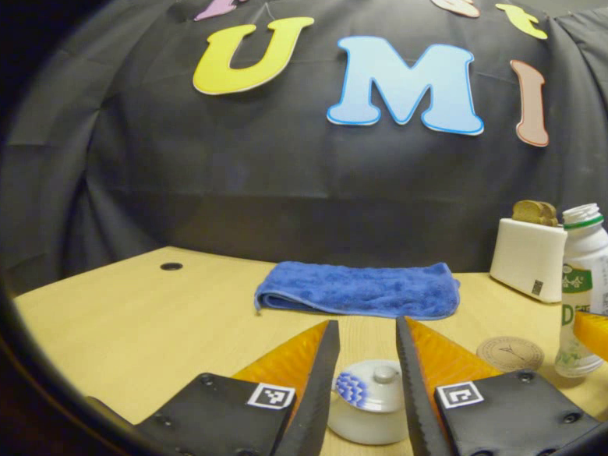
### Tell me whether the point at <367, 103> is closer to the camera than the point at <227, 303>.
Nope

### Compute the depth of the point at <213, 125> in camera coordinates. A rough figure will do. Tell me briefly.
Relative to the camera, the point at <213, 125> sits at a depth of 24 inches.

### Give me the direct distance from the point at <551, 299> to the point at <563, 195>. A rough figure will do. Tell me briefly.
distance from the point at <551, 299> to the point at <563, 195> is roughly 17 inches

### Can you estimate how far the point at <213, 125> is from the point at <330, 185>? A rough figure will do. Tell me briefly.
The estimated distance from the point at <213, 125> to the point at <330, 185> is 15 inches.

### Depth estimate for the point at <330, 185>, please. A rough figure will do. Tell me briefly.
The range from the camera to the point at <330, 185> is 23 inches.

